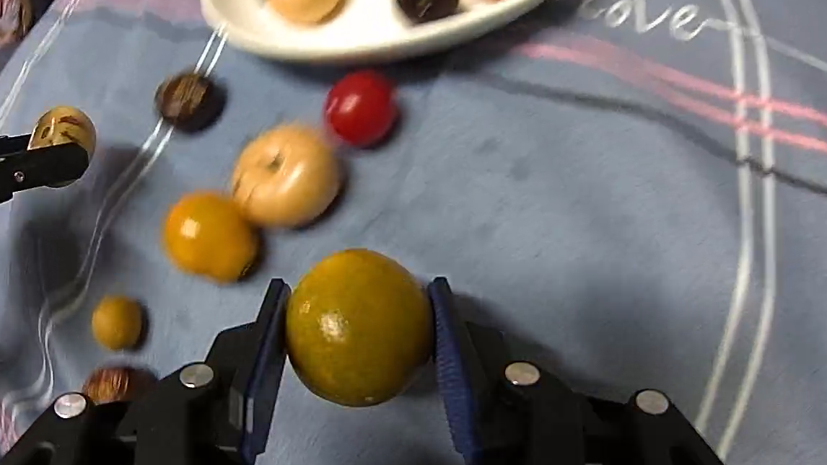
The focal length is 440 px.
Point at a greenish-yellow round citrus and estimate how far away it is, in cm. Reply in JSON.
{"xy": [360, 332], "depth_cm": 9.7}
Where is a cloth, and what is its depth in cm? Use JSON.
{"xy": [619, 213], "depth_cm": 14.3}
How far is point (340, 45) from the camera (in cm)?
18.3
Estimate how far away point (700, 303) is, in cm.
11.6
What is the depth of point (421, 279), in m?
0.160
